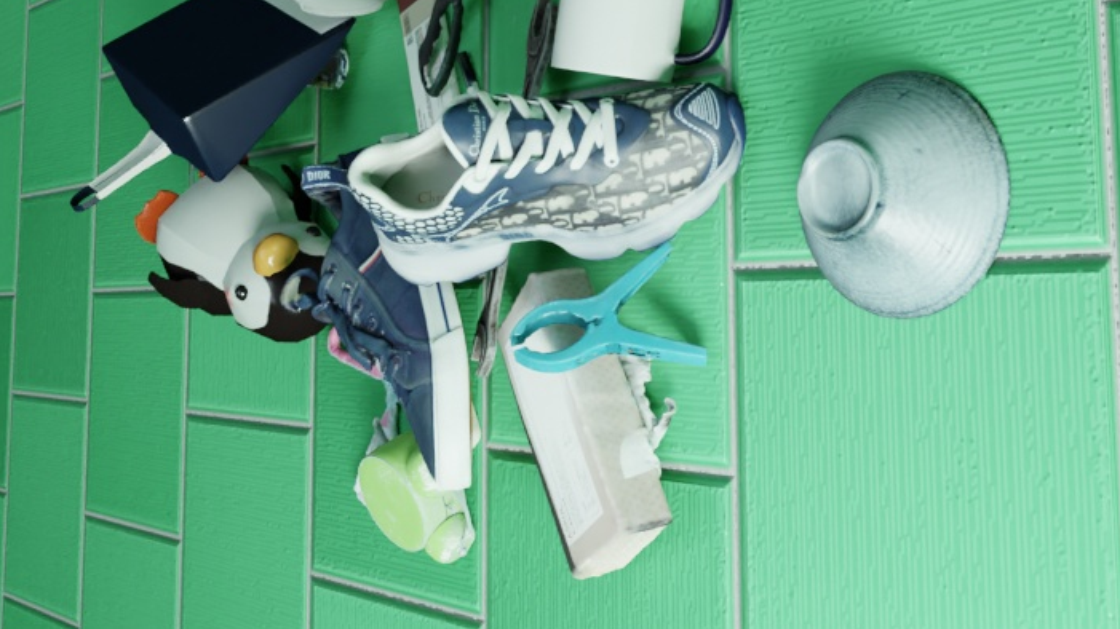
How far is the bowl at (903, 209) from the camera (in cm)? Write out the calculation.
Edge pixels: (903, 71), (903, 317)
True size ≈ 13.2 cm
Apparent size = 317 - 71 = 246 px
Focal length ≈ 1470 px
Depth = focal length × true size / apparent size = 1470 × 13.2 / 246 = 78.9 cm
